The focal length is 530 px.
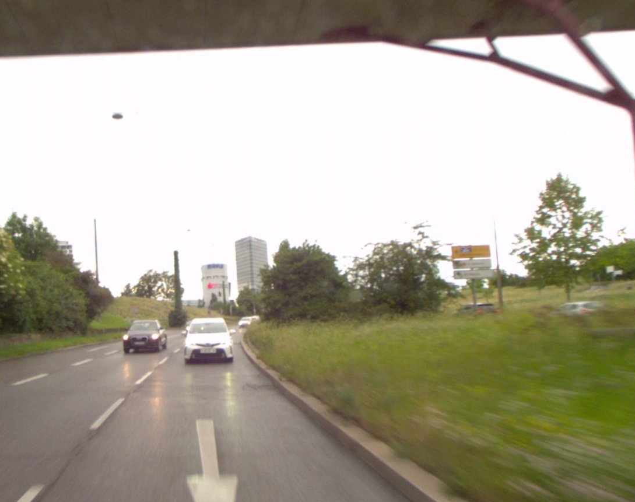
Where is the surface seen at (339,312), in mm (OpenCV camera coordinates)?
(765, 2879, 25353)

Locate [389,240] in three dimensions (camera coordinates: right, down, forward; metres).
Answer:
(3.45, -0.44, 30.58)

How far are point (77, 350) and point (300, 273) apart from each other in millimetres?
12707

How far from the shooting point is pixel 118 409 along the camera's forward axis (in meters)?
9.19

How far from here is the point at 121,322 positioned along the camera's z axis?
2091 inches

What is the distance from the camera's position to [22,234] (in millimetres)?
48785

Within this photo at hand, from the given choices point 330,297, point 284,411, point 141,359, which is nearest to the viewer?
point 284,411

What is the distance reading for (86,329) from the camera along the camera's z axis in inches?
1458

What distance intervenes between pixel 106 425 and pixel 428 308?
22.0 metres

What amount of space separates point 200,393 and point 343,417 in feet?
16.0

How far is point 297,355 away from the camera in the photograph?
14.4 meters

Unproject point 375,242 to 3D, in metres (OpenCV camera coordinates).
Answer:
(2.70, -0.33, 30.22)

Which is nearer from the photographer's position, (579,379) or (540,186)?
(579,379)

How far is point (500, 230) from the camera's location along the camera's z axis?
183 ft

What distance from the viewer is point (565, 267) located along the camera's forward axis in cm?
5038

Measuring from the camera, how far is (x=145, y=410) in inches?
358

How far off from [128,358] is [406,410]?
17.2m

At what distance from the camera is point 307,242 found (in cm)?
2884

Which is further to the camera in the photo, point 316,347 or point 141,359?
point 141,359

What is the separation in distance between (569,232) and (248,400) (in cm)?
4700

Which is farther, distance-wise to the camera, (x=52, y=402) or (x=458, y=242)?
(x=458, y=242)

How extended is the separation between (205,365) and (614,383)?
505 inches

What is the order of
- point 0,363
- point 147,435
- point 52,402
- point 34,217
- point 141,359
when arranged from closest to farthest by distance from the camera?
point 147,435
point 52,402
point 0,363
point 141,359
point 34,217
